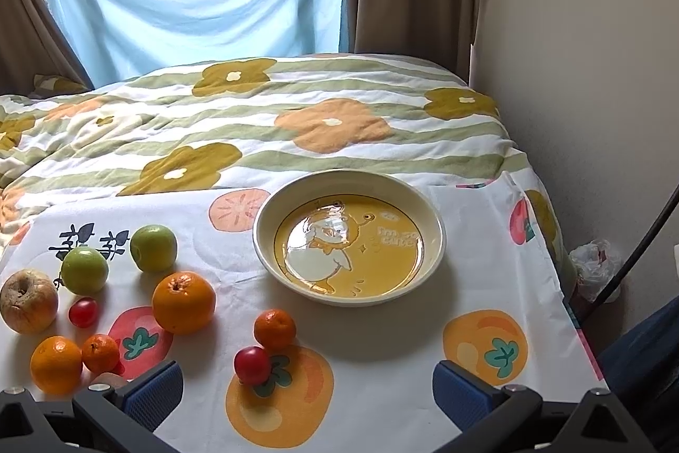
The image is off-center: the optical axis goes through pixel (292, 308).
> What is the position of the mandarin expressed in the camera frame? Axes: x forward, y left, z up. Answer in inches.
(13.0, 1.0, -1.9)
